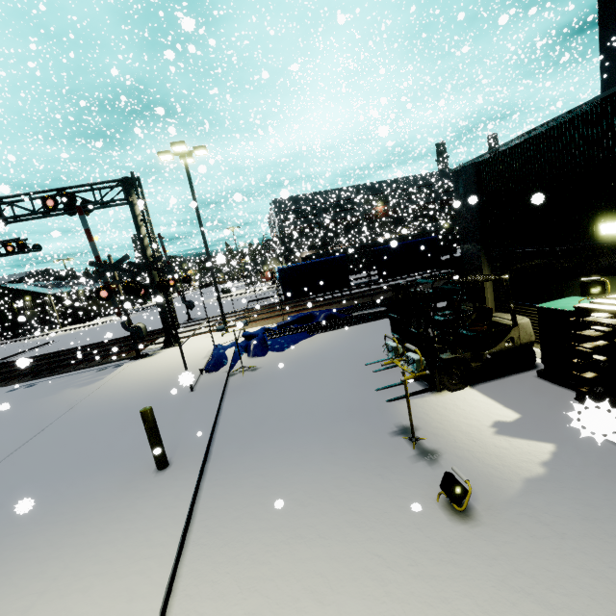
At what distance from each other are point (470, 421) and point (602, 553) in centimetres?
249

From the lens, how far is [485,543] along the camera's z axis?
3.32 meters

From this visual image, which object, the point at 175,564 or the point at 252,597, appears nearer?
the point at 252,597

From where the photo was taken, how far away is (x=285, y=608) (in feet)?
10.1

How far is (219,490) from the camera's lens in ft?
16.3

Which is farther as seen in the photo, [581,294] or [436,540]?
[581,294]

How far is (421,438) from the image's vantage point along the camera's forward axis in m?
5.20

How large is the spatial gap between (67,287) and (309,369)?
60.0 meters

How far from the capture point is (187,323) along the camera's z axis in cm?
2442

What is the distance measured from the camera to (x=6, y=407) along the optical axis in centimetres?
632

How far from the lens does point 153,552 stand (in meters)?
3.86

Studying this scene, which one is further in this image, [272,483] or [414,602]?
[272,483]

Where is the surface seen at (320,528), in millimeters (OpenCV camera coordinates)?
(152, 2796, 3898)

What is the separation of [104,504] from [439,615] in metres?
4.96

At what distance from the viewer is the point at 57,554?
13.6 ft

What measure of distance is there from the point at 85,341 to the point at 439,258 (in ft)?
101

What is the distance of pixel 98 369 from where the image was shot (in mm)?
15961

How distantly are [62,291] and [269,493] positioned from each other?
58.4 metres

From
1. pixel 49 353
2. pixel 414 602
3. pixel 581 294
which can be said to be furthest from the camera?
pixel 49 353

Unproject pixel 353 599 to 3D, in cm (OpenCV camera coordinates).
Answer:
(45, 287, 304)

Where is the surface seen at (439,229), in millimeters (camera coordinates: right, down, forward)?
(13383, -7991, 31375)

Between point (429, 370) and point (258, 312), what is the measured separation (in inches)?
689

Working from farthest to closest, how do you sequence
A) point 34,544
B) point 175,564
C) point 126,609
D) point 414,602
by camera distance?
point 34,544 > point 175,564 > point 126,609 > point 414,602
